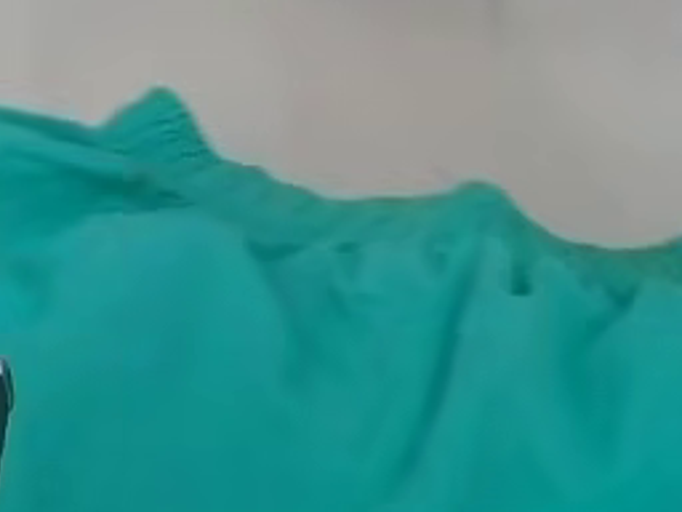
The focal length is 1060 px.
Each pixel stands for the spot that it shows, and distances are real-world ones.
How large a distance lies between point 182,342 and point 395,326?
4.5 centimetres

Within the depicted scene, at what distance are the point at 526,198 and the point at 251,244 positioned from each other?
0.09 meters

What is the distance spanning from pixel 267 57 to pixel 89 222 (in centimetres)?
13.5

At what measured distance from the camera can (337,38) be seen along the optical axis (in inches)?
13.99

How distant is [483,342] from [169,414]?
0.213ft

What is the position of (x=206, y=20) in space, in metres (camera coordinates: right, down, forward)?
(-0.047, -0.081, 0.365)

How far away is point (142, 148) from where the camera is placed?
0.912 feet

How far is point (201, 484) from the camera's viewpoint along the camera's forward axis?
0.20 metres

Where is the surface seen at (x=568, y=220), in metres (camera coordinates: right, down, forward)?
(0.062, -0.010, 0.294)

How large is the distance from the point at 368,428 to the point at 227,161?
106mm

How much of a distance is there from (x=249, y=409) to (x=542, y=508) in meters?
0.06

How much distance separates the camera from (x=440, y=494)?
0.640ft

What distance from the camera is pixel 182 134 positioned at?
286 millimetres

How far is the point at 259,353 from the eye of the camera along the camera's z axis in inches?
8.46

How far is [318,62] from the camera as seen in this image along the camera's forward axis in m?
0.35

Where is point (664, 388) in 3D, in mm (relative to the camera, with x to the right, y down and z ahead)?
(63, 26, 209)

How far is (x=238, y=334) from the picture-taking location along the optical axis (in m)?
0.22

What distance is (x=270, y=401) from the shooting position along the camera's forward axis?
20.9 centimetres
